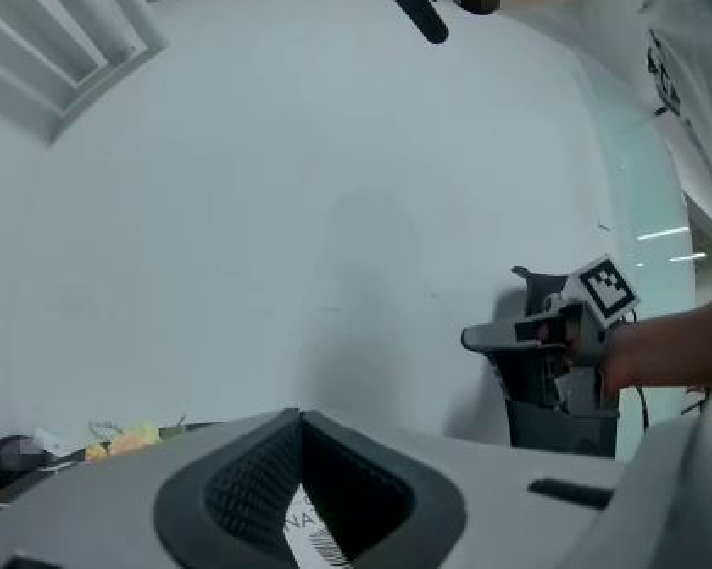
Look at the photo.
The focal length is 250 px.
Please tell me the depth of the surface at x=287, y=112 as seen from the camera. [centimeters] Use a full sentence. The depth of the surface at x=287, y=112 is 70.9 centimetres.
What's the depth to the surface at x=463, y=197 (centimeters)? Use a full sentence. The distance from the camera to the surface at x=463, y=197 is 76.7 centimetres.
what depth is the surface at x=494, y=170 at
[centimeters] Use a full sentence. From where the picture was taken, the surface at x=494, y=170 is about 79.7 centimetres away.
